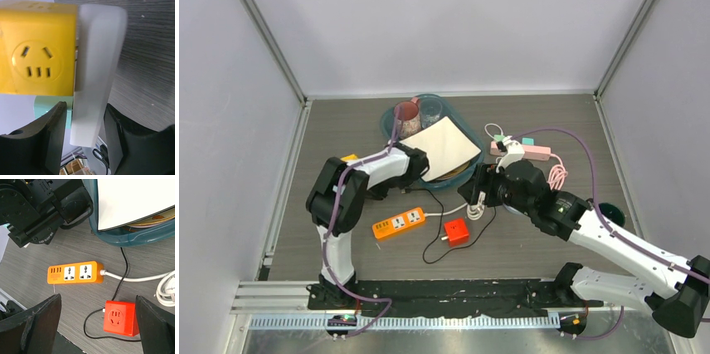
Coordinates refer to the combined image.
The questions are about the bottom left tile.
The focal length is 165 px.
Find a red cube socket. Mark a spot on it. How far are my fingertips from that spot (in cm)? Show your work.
Where the fingertips would meet: pixel (97, 299), depth ≈ 14.9 cm
Red cube socket: pixel (120, 317), depth ≈ 29.9 cm
Forward = object depth - fingertip depth = 29.9 - 14.9 = 15.0 cm
Right of the fingertips ≈ 4.0 cm
Down from the fingertips ≈ 5.1 cm
Distance = sqrt(forward^2 + right^2 + down^2) = sqrt(15.0^2 + 4.0^2 + 5.1^2) = 16.3 cm
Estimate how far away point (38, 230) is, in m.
0.248
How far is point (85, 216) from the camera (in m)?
0.275
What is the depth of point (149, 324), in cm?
10.5
